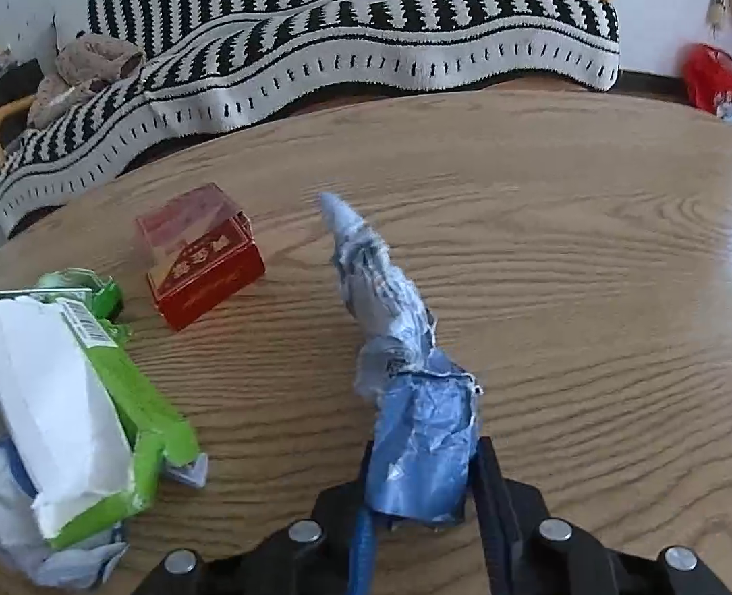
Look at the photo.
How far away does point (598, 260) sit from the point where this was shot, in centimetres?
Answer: 17.3 cm, roughly.
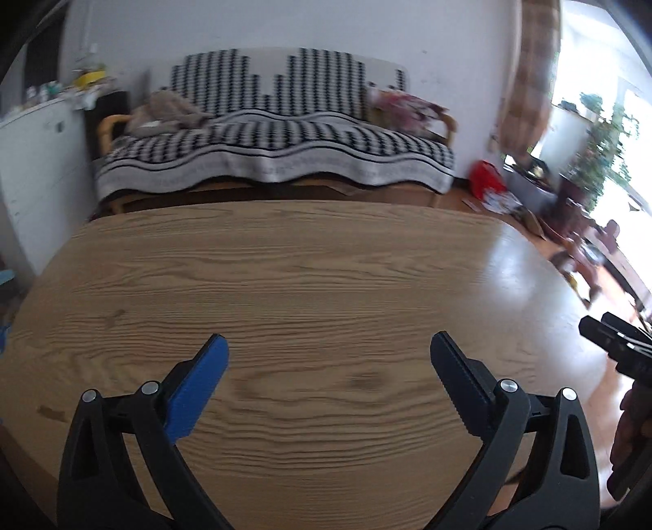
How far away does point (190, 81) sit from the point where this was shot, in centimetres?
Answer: 99.2 cm, roughly.
